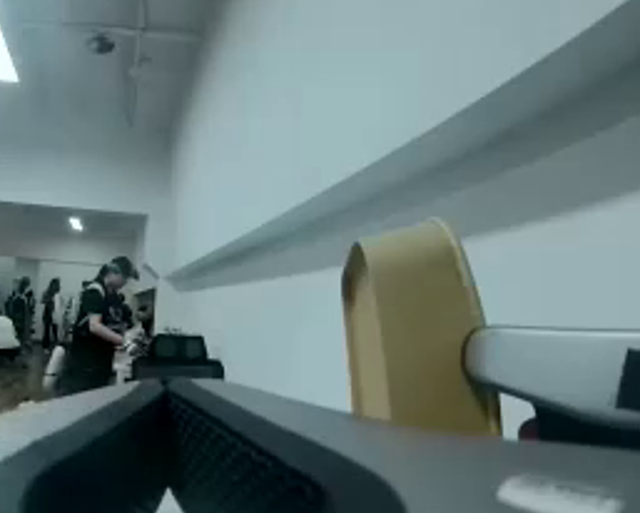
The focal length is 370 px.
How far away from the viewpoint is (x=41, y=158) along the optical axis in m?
3.041

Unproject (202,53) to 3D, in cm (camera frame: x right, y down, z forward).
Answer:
(-74.5, -146.7, 239.2)

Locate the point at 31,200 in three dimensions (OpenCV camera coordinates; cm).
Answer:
(-282.6, -51.8, 295.9)

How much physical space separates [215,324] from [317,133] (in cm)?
163.6

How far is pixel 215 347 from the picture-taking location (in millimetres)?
2277

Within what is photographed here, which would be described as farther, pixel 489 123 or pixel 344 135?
pixel 344 135

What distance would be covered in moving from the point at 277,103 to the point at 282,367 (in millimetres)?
964

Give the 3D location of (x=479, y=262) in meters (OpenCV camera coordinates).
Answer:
(0.306, 0.016, 0.774)

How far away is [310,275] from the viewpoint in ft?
4.414

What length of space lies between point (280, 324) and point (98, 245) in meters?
4.836

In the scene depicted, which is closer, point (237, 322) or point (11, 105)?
point (237, 322)

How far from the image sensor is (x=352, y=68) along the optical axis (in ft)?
2.812

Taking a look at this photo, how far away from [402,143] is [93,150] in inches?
146.54

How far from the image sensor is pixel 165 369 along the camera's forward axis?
1.966 m

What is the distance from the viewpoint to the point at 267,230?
4.578 ft

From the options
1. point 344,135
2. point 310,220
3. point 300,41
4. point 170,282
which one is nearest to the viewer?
point 344,135

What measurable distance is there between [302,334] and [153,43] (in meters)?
2.394

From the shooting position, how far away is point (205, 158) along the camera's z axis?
2.138 metres

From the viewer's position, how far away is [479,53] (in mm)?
561

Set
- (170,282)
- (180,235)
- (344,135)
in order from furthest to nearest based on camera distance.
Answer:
(170,282), (180,235), (344,135)

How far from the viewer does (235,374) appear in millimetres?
1909

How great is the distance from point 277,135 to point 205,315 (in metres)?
1.676

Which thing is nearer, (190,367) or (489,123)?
(489,123)
